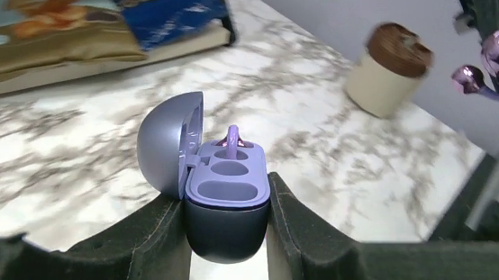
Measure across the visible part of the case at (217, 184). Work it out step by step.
Physical span ≈ 5.5 cm
Endpoints: (163, 102), (259, 247)
Apparent span = √((259 − 163)² + (247 − 102)²) = 174 px
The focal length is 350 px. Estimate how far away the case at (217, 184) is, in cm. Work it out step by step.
Depth = focal length × physical span ÷ apparent span = 350 × 5.5 ÷ 174 = 11.1 cm
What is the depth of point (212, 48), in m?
0.628
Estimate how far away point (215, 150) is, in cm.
13.7
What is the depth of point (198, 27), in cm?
53.9
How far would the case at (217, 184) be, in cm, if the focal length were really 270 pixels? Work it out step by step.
Depth = focal length × physical span ÷ apparent span = 270 × 5.5 ÷ 174 = 8.5 cm
